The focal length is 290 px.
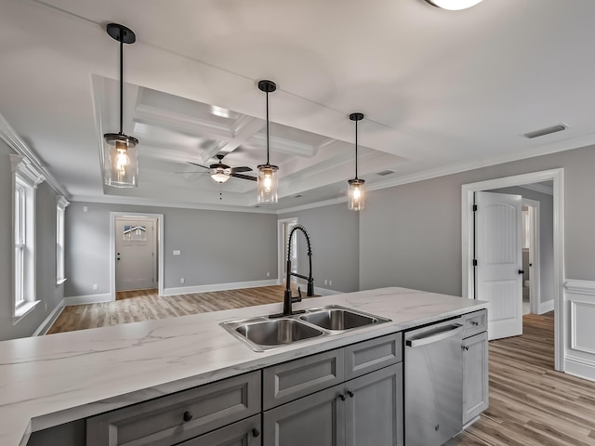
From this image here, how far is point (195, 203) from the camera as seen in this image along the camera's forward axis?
24.5 feet

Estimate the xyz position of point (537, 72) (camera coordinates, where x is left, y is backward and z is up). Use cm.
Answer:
(-154, -187, 97)

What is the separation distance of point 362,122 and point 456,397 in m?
2.28

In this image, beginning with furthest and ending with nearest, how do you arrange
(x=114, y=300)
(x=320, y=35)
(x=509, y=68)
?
1. (x=114, y=300)
2. (x=509, y=68)
3. (x=320, y=35)

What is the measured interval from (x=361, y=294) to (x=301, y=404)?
142cm

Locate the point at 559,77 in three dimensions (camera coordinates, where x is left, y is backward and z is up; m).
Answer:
(-1.73, -1.94, 0.96)

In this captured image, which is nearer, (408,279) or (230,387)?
(230,387)

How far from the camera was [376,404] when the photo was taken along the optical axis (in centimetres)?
160

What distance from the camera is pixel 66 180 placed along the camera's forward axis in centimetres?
486

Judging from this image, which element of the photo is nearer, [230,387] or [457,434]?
[230,387]

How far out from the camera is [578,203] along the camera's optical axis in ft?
9.93

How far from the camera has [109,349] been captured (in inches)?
51.1

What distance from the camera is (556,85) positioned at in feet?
6.67

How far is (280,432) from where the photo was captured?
1.25m

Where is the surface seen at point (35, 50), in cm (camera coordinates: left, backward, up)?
(144, -161, 95)

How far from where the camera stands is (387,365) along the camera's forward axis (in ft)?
5.41

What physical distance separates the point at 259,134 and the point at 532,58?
2.71m

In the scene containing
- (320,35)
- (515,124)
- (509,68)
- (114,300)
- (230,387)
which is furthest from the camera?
(114,300)

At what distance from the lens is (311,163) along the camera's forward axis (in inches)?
189

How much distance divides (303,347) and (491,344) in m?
3.78

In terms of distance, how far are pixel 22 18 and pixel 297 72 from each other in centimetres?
140

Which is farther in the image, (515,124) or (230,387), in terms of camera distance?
(515,124)

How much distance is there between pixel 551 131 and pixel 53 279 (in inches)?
291
